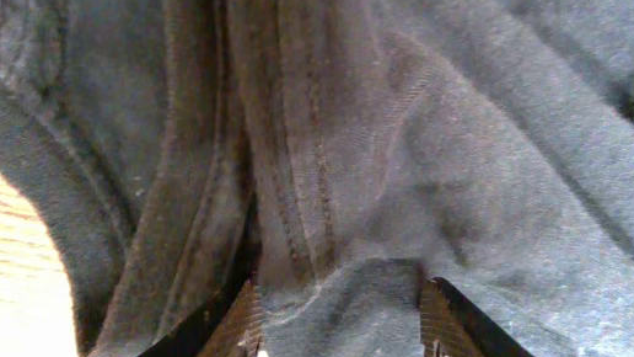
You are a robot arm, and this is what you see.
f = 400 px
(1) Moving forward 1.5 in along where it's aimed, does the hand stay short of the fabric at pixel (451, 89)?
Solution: No
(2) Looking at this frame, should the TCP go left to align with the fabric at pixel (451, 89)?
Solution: No
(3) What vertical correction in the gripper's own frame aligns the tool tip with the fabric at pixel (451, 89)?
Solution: 1.8 in up
